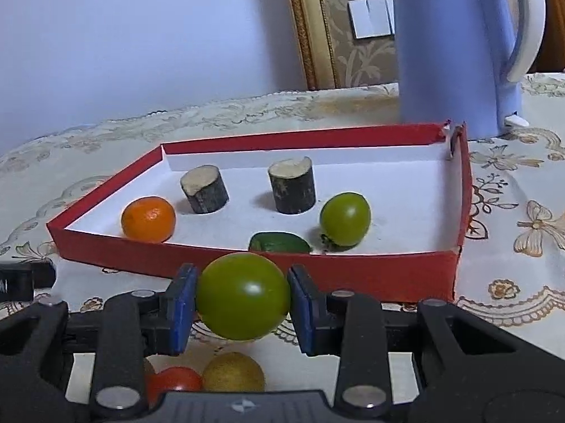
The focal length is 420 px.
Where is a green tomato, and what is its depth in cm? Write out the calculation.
Location: (345, 219)
Edge pixels: (319, 221), (370, 221)
Span in pixels = 370 - 319 = 51 px
Real span ≈ 3.4 cm
Distance from the camera = focal length × real span / span in pixels = 420 × 3.4 / 51 = 28.0 cm
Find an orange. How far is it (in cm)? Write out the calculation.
Location: (149, 219)
Edge pixels: (119, 219), (176, 219)
Span in pixels = 176 - 119 = 57 px
Real span ≈ 4.6 cm
Distance from the camera = focal length × real span / span in pixels = 420 × 4.6 / 57 = 33.9 cm
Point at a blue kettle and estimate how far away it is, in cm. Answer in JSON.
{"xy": [454, 36], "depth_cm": 36.0}
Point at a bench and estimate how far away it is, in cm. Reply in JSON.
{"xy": [555, 304], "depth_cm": 17.0}
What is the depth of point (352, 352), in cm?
7.1
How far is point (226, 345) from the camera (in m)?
0.216
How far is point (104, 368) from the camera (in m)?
0.064
